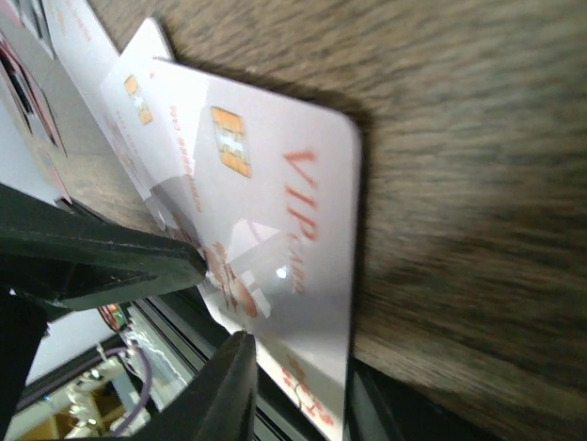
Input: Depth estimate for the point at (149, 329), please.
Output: 29.6 centimetres
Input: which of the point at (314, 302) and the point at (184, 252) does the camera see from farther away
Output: the point at (184, 252)
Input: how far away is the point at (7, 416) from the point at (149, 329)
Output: 17.8 centimetres
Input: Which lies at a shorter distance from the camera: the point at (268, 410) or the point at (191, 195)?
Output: the point at (191, 195)
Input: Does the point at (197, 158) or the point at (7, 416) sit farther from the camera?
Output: the point at (7, 416)
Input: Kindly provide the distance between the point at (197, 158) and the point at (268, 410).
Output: 9.0 centimetres
